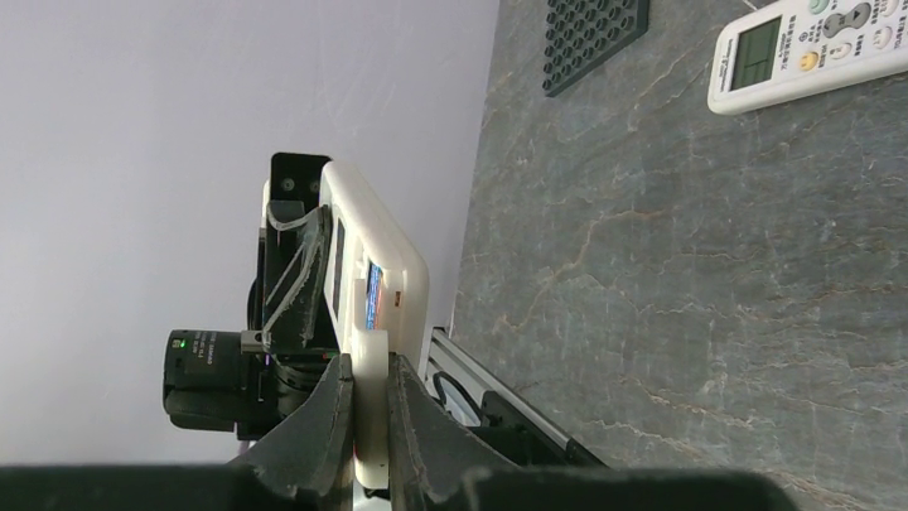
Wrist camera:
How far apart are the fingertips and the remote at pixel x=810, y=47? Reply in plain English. approx 260 mm
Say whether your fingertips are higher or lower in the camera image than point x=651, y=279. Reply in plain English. The fingertips are lower in the camera image.
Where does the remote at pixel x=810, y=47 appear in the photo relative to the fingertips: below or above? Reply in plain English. The remote at pixel x=810, y=47 appears above the fingertips in the photo.
